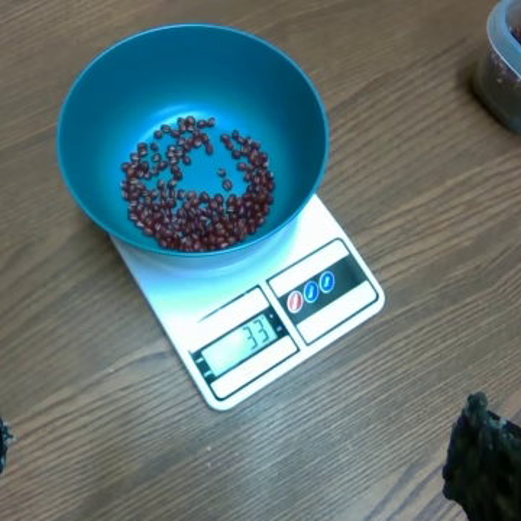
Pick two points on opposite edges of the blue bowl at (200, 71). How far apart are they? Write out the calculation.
Physical span ≈ 16.6 cm
Edges: (58, 140), (327, 140)
Apparent span = 327 - 58 = 269 px
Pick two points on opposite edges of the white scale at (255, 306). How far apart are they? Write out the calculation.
Physical span ≈ 15.0 cm
Edges: (165, 327), (337, 224)
Apparent span = √((337 - 165)² + (327 - 224)²) = 200 px
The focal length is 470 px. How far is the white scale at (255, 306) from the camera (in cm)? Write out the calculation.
Depth = focal length · physical span / apparent span = 470 · 15.0 / 200 = 35.2 cm
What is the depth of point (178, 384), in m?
0.34
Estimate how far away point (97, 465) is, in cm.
31.5
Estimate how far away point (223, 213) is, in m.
0.34
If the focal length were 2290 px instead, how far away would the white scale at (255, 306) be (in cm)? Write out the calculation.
Depth = focal length · physical span / apparent span = 2290 · 15.0 / 200 = 171.8 cm
